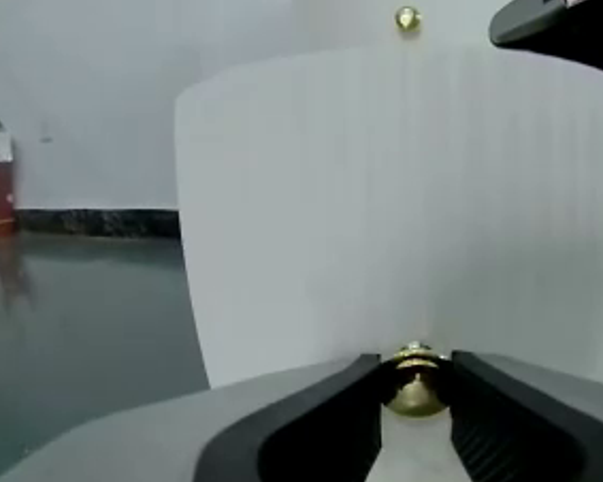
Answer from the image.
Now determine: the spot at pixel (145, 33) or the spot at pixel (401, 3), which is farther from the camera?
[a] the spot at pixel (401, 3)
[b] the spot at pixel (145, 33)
[b]
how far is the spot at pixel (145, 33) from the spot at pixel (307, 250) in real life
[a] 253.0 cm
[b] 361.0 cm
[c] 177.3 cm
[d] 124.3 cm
[d]
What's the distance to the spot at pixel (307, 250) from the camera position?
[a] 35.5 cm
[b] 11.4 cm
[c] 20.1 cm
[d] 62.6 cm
[b]
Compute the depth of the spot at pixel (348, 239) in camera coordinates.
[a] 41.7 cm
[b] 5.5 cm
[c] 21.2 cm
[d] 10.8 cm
[d]
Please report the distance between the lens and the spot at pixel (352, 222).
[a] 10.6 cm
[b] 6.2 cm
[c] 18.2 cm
[a]
